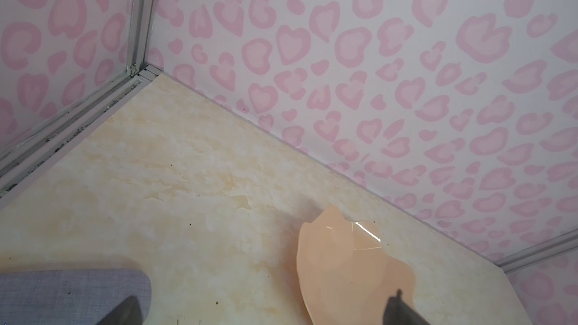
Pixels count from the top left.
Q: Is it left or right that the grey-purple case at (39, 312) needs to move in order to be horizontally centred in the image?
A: Right
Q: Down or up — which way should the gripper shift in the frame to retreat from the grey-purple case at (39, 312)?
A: Up
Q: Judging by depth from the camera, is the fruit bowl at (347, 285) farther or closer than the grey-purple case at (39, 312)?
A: Farther
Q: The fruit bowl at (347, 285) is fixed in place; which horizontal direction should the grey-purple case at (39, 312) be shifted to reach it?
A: Right
